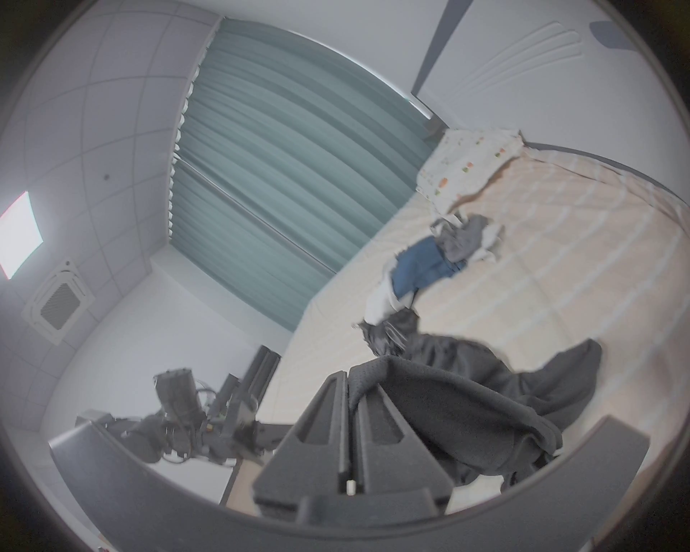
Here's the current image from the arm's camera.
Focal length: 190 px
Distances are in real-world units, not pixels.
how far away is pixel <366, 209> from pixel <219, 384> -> 308 centimeters.
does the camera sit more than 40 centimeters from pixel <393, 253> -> Yes.
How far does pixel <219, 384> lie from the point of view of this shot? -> 221 centimeters.
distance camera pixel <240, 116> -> 126 centimeters.
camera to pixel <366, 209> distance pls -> 165 centimeters.
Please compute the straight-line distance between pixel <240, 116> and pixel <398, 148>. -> 148 centimeters.
